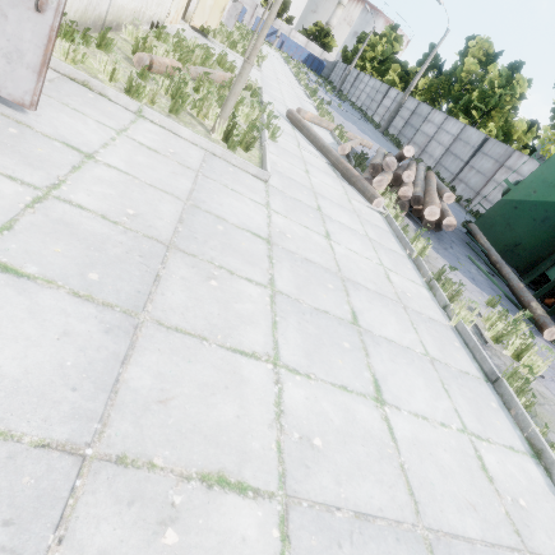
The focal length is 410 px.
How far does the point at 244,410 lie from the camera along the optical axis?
259 cm

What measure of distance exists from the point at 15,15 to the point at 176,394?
3.59 metres

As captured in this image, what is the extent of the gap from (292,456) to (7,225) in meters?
2.38

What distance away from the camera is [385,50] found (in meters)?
53.7

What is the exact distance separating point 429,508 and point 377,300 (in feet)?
8.71

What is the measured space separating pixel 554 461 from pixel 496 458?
74cm

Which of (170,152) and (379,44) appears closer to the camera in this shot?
(170,152)

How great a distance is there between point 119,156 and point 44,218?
1686mm

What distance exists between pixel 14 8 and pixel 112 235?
2199 millimetres

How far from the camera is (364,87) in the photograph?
47.7 m

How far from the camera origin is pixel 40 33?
3.74m

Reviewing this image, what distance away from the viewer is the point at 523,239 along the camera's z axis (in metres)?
12.1

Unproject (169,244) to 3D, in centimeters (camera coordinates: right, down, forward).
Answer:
(-93, -30, 365)

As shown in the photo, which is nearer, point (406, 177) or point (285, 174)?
point (285, 174)

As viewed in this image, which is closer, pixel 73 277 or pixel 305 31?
pixel 73 277

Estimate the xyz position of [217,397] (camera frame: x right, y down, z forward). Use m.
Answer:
(-0.36, 0.73, 2.56)

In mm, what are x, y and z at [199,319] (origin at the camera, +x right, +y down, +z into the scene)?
(-556, 302, 3056)

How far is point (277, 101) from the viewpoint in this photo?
583 inches

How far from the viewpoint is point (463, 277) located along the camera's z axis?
8378 millimetres

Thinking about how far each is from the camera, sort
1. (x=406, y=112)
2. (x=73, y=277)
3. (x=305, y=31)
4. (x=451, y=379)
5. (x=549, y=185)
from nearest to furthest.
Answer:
(x=73, y=277), (x=451, y=379), (x=549, y=185), (x=406, y=112), (x=305, y=31)

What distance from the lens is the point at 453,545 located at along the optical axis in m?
2.55

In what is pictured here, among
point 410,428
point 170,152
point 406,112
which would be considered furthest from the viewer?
point 406,112

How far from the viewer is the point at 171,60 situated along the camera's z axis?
8.51m
